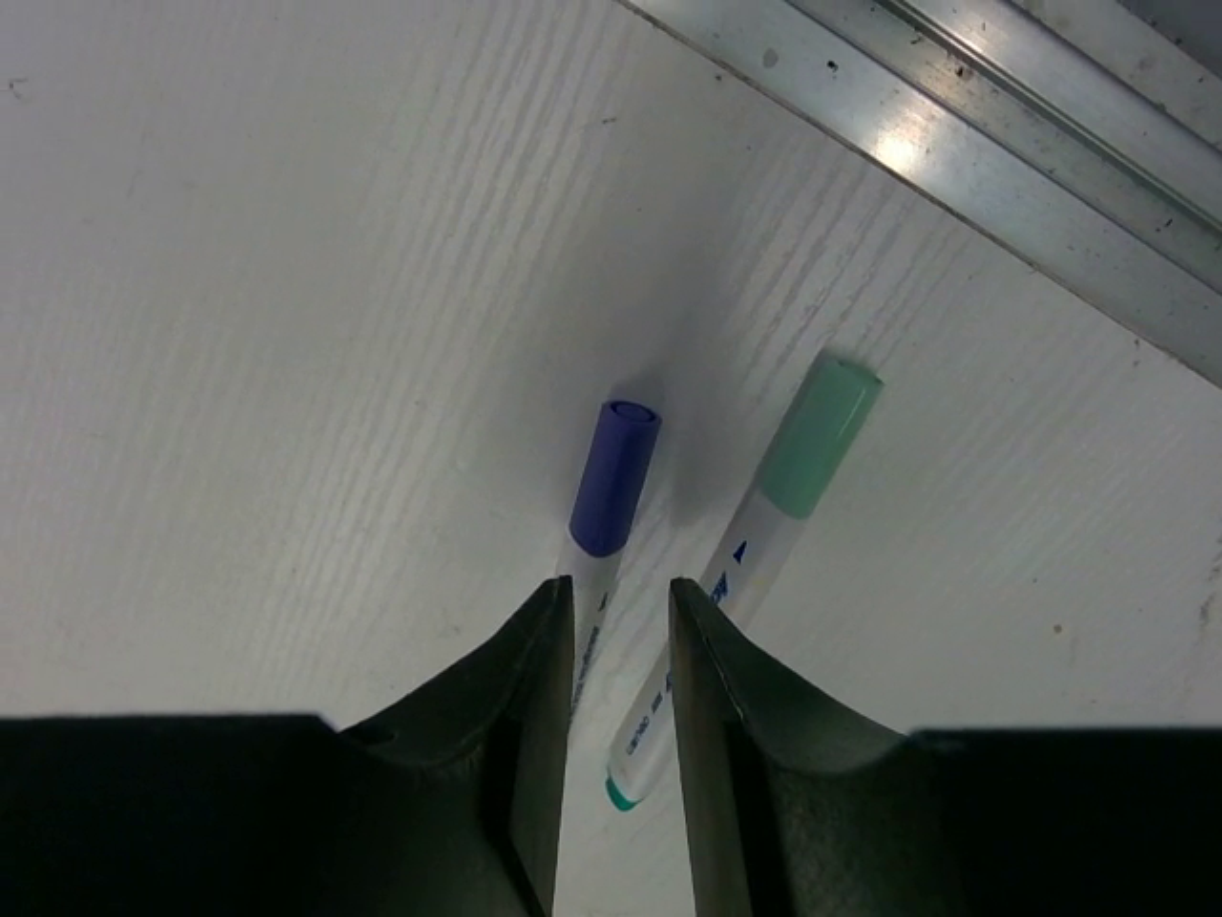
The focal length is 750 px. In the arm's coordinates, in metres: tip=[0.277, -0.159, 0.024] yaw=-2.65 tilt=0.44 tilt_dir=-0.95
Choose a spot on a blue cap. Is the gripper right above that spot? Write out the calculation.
Blue cap: pixel (625, 434)
Spot straight below the gripper: (621, 542)
Gap right in the image ≈ 0.000 m
Gap up in the image ≈ 0.024 m
Image right, in the arm's axes = (cos(yaw), sin(yaw)) = (cos(-2.65), sin(-2.65)) = (-0.882, -0.472)
Image up, in the arm's axes = (-sin(yaw), cos(yaw)) = (0.472, -0.882)
Move = gap right * image right + gap up * image up = 0.000 * (-0.882, -0.472) + 0.024 * (0.472, -0.882) = (0.011, -0.021) m
Goal = tip + move = (0.277, -0.159) + (0.011, -0.021) = (0.288, -0.180) m
Distance to move = sqrt(0.011^2 + (-0.021)^2) = 0.024 m
Lined up (within 0.02 m)? 0.024 >= 0.02, so no
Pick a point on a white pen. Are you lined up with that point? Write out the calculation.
White pen: pixel (837, 392)
Spot straight below the gripper: (621, 542)
Gap right in the image ≈ 0.040 m
Gap up in the image ≈ 0.033 m
Image right, in the arm's axes = (cos(yaw), sin(yaw)) = (cos(-2.65), sin(-2.65)) = (-0.882, -0.472)
Image up, in the arm's axes = (-sin(yaw), cos(yaw)) = (0.472, -0.882)
Move = gap right * image right + gap up * image up = 0.040 * (-0.882, -0.472) + 0.033 * (0.472, -0.882) = (-0.020, -0.048) m
Goal = tip + move = (0.277, -0.159) + (-0.020, -0.048) = (0.257, -0.207) m
Distance to move = sqrt((-0.020)^2 + (-0.048)^2) = 0.052 m
Lined up (within 0.02 m)? 0.052 >= 0.02, so no
